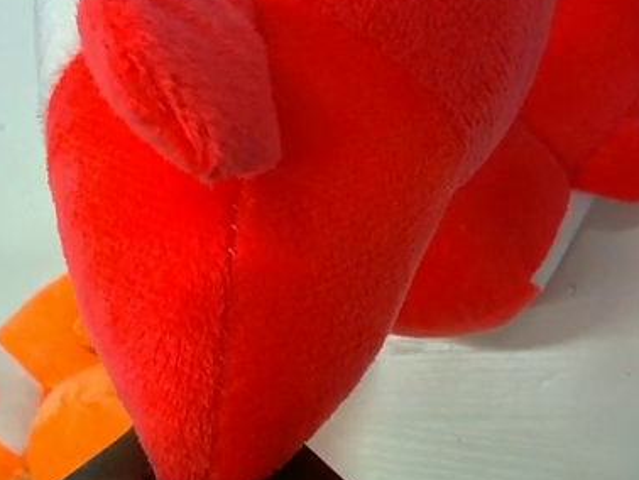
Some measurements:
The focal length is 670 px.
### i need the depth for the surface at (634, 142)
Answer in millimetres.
approximately 270 millimetres

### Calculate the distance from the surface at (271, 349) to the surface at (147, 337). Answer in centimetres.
approximately 1.5 centimetres

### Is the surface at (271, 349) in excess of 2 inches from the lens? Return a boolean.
true

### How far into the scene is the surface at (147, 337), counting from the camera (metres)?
approximately 0.080 metres

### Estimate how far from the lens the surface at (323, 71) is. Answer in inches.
approximately 3.5 inches

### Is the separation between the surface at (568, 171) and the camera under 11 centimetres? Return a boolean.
false

